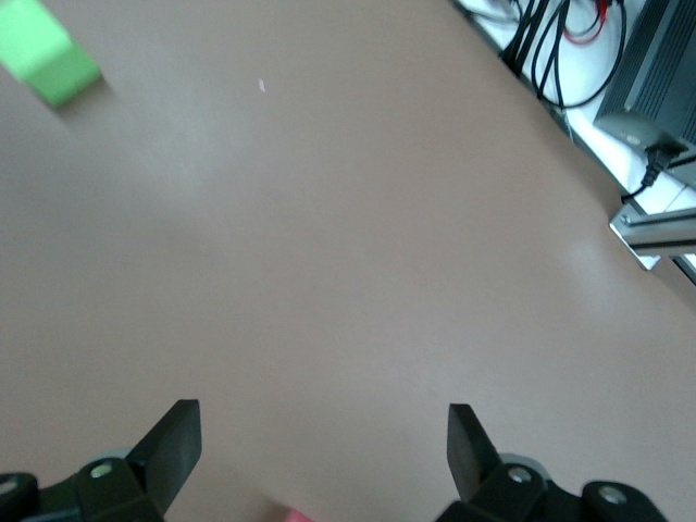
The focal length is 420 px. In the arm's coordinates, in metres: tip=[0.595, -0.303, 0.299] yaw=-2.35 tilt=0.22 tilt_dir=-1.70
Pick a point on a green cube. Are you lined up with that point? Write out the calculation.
Green cube: pixel (39, 53)
Spot straight below the gripper: (294, 335)
Offset right in the image ≈ -0.224 m
Offset up in the image ≈ 0.267 m
Image right, in the arm's axes = (cos(yaw), sin(yaw)) = (cos(-2.35), sin(-2.35)) = (-0.703, -0.711)
Image up, in the arm's axes = (-sin(yaw), cos(yaw)) = (0.711, -0.703)
Move = offset right × image right + offset up × image up = -0.224 × (-0.703, -0.711) + 0.267 × (0.711, -0.703) = (0.347, -0.028) m
Target = tip + move = (0.595, -0.303) + (0.347, -0.028) = (0.942, -0.331) m
Length of the move = √(0.347² + (-0.028)²) = 0.348 m
Lined up (within 0.02 m)? 0.348 ≥ 0.02, so no
